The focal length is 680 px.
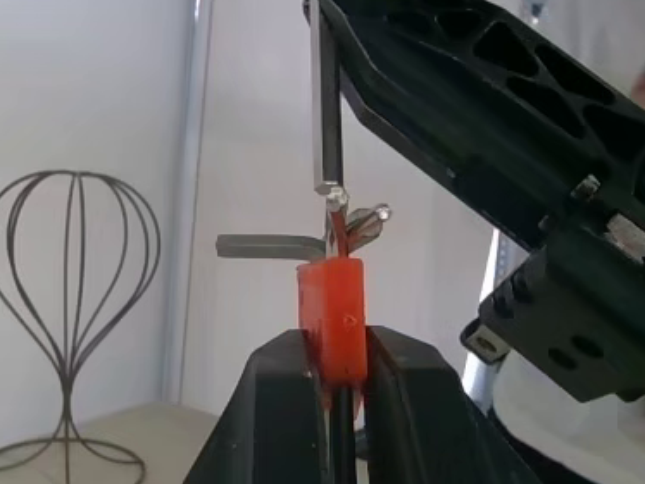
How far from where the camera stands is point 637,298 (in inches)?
4.50

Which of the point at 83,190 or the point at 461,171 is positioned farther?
the point at 83,190

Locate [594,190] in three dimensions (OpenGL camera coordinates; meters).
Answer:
(0.044, 0.008, -0.115)

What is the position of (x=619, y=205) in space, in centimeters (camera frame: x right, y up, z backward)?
(4.8, 0.6, -11.5)

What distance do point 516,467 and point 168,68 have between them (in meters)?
0.916

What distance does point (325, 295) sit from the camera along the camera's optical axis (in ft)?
0.304

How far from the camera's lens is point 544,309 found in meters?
0.122

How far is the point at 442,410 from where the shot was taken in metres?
0.073

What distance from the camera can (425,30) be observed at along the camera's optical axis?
0.122 m

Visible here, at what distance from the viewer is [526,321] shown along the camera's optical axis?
127 mm

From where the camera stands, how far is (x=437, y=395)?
0.075 meters

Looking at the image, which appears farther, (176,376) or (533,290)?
(176,376)

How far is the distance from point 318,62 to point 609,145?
52 mm

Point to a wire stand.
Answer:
(68,345)

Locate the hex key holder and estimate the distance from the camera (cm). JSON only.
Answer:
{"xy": [328, 319], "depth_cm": 9.1}

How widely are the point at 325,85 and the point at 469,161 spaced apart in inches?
1.08

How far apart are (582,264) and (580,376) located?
2.7 centimetres

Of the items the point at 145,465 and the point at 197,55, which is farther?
the point at 197,55

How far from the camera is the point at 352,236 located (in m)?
0.101
